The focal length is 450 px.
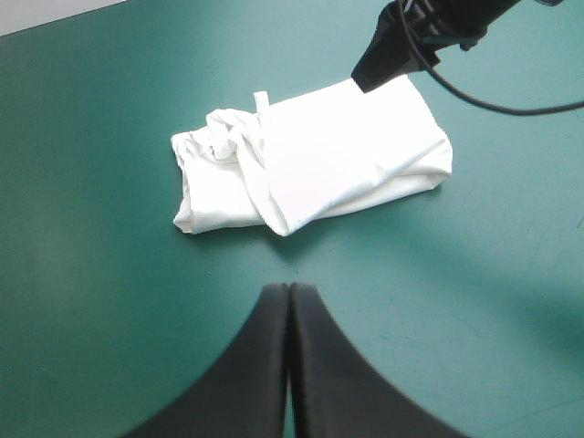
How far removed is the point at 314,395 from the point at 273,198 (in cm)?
39.3

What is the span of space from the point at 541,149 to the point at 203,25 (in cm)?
45.1

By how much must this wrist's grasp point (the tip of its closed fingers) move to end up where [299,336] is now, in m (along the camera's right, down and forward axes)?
(0.001, -0.004, -0.030)

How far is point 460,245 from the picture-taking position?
454mm

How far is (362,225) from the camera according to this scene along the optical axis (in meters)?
0.47

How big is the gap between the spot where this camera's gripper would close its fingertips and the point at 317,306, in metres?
0.02

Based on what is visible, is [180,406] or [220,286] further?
[220,286]

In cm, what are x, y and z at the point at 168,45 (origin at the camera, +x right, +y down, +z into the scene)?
(-16.0, -20.2, 60.5)

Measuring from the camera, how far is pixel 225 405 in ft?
0.22

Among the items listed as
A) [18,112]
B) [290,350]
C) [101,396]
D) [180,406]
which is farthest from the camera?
[18,112]

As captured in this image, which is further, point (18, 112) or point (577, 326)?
point (18, 112)

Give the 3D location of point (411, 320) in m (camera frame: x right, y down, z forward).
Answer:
(0.115, 0.116, 0.422)

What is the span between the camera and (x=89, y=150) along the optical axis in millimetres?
531

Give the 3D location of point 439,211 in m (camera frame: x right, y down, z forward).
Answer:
(0.158, 0.015, 0.473)

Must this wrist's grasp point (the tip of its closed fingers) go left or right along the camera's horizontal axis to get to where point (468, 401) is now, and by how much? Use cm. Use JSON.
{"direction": "right", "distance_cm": 15.2}

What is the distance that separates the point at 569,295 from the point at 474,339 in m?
0.10

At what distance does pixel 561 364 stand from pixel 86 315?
0.44 metres

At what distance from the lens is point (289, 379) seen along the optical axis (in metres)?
0.10

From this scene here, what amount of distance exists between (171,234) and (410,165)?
0.26 m

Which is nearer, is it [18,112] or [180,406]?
[180,406]

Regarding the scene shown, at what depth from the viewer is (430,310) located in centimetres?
42.5

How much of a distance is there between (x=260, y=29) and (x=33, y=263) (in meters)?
0.40

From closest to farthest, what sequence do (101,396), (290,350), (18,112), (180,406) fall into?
1. (180,406)
2. (290,350)
3. (101,396)
4. (18,112)

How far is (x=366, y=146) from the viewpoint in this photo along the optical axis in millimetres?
489

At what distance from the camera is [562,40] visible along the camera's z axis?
0.58 m

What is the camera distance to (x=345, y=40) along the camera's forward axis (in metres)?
0.59

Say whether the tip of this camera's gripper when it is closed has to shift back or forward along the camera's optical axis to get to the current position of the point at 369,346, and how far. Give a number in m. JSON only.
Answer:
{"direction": "forward", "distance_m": 0.292}
